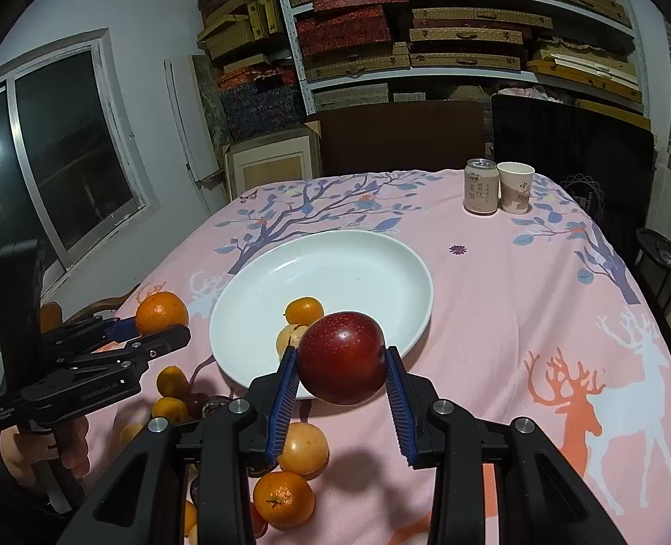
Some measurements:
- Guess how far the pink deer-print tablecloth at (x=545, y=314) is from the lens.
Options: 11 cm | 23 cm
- 23 cm
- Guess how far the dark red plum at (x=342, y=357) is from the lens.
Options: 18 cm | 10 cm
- 10 cm
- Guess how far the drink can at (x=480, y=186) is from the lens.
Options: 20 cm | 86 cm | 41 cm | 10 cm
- 41 cm
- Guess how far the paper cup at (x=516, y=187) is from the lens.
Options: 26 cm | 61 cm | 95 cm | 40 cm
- 40 cm
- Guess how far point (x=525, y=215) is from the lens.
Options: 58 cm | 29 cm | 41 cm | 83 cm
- 41 cm
